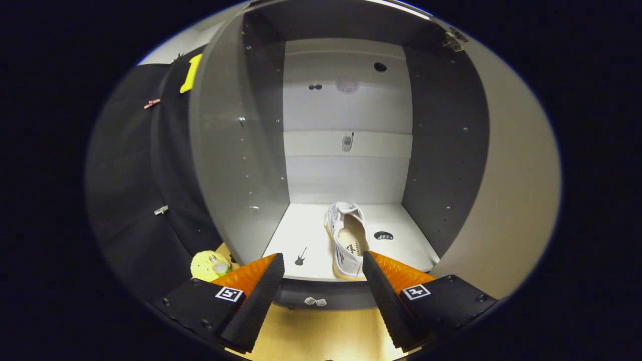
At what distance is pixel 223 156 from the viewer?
0.540ft

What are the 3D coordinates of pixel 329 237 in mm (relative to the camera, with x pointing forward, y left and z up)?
(325, -9, -119)

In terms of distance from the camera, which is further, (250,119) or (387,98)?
(387,98)

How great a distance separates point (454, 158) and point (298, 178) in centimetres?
37.2

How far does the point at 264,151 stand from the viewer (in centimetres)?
28.5

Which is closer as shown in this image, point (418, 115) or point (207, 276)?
point (418, 115)

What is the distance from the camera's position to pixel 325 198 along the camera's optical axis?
464mm

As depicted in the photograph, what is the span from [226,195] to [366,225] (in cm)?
30.0

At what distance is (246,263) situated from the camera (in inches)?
7.91

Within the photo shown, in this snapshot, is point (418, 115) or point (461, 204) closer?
point (461, 204)

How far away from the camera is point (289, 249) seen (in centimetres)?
28.9

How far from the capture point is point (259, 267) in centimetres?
11.0

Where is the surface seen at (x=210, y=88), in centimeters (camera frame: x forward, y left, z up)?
(11.0, 12.2, 12.1)

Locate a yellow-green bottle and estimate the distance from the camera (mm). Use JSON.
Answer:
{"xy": [222, 267], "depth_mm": 379}

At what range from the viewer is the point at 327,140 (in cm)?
38.9

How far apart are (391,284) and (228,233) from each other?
185mm

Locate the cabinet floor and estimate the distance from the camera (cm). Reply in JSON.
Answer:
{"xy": [301, 236], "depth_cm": 33.0}

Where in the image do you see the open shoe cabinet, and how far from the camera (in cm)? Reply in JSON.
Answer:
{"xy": [230, 151], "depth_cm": 17.8}

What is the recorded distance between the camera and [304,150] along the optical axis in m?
0.402

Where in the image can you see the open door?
(511, 190)

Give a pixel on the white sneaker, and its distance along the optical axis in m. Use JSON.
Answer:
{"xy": [347, 241], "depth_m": 0.306}

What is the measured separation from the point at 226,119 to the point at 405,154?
1.330 feet
